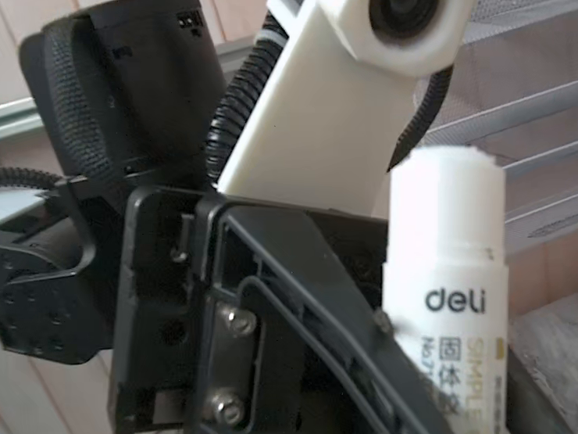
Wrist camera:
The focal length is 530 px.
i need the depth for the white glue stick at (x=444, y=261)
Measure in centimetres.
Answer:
~9.1 centimetres
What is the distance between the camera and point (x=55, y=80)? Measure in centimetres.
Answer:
~20.5 centimetres
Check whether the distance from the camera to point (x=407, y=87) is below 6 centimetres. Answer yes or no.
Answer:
no
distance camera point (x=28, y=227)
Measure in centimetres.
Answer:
~27.3 centimetres
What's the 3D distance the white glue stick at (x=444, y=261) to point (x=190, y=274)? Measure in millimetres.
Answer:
~71 millimetres
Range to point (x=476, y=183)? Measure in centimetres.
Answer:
~9.3 centimetres
